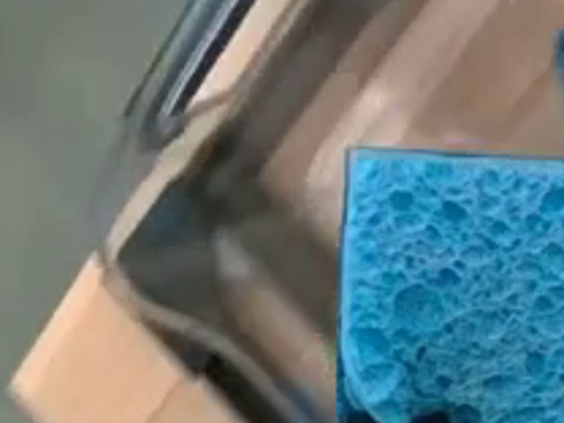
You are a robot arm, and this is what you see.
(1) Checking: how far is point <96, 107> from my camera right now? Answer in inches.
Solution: 58.4 inches
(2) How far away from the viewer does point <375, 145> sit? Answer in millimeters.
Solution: 330 millimeters
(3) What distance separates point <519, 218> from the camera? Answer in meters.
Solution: 0.104 meters
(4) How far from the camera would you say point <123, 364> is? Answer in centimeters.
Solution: 40.8 centimeters
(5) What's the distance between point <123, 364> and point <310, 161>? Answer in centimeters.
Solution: 13.9 centimeters
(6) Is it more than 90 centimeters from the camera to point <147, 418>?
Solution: No
